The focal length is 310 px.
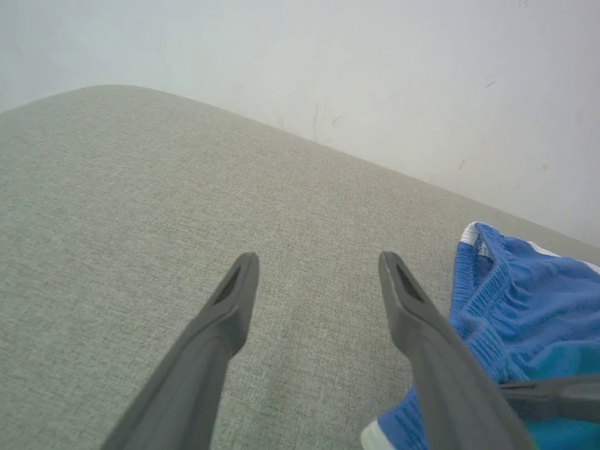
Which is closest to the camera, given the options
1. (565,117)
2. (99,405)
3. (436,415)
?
(436,415)

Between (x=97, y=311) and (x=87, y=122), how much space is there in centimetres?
22.1

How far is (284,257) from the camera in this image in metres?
0.209

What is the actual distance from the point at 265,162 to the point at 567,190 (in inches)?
20.19

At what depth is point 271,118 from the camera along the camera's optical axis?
1.798ft

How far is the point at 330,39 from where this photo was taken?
1.463 feet

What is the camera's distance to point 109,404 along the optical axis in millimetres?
136

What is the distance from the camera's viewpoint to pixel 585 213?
487mm

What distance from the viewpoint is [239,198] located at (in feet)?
0.817

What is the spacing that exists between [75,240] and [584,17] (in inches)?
23.10

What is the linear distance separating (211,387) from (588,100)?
0.581 meters

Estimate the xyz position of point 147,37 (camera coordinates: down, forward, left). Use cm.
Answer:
(-31.1, 51.9, 25.3)

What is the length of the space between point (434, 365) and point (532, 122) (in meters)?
0.526

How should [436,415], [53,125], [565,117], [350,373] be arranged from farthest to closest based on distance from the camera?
[565,117]
[53,125]
[350,373]
[436,415]

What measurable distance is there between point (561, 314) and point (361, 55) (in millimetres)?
415

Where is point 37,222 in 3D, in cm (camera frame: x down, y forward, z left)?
(-0.2, 19.8, 16.0)

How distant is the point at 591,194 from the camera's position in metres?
0.465

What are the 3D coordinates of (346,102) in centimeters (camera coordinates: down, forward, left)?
(-19.8, 49.5, -7.5)

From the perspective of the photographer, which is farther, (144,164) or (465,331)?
(144,164)

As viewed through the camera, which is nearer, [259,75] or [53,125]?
[53,125]

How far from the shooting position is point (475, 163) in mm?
492

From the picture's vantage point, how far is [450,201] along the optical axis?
346mm

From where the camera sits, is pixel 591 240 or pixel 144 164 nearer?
pixel 144 164
